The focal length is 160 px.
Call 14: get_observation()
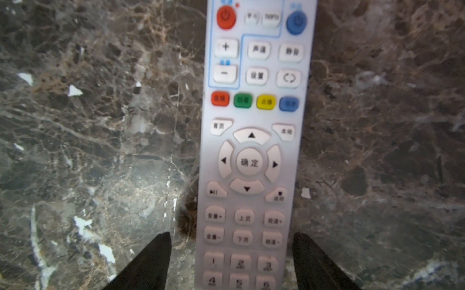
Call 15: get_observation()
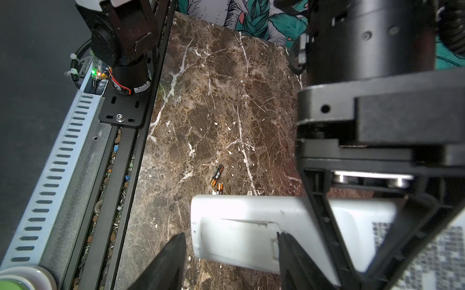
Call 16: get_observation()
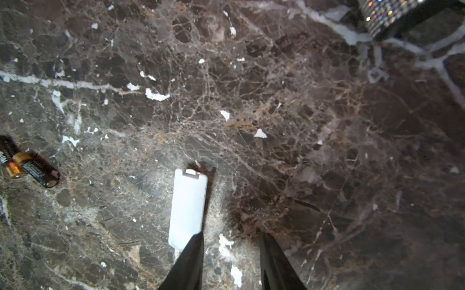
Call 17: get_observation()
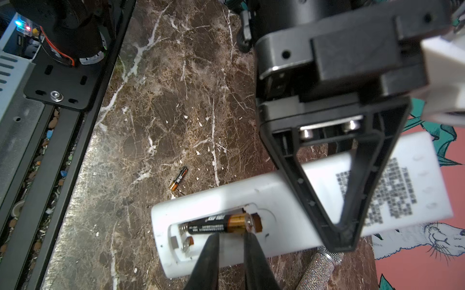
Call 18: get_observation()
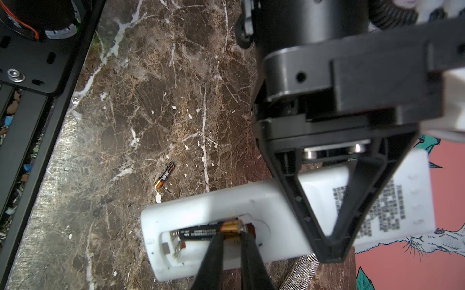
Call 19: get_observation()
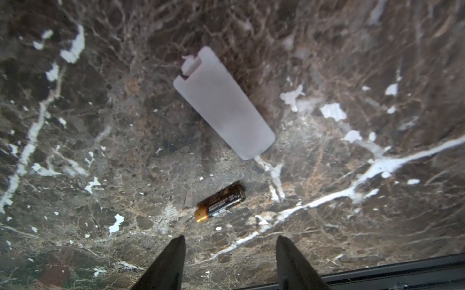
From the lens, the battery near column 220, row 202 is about 12 cm away.
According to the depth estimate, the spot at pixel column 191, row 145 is 11 cm from the camera.
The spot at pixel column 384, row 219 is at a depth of 12 cm.
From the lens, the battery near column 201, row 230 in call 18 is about 10 cm away.
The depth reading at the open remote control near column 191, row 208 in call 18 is 10 cm.
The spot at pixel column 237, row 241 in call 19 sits 15 cm from the camera.
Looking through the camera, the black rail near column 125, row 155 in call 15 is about 29 cm away.
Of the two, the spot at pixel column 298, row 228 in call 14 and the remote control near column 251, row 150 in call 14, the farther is the spot at pixel column 298, row 228 in call 14.
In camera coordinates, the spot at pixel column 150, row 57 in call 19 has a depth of 8 cm.
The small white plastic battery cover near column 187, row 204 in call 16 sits 12 cm from the camera.
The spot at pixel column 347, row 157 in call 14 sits 10 cm from the camera.
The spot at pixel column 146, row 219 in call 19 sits 15 cm from the camera.
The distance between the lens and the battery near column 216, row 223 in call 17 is 10 cm.
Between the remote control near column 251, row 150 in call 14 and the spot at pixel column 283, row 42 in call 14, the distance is 5 cm.
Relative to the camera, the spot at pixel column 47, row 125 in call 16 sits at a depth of 15 cm.
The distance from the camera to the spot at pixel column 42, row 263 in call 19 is 20 cm.
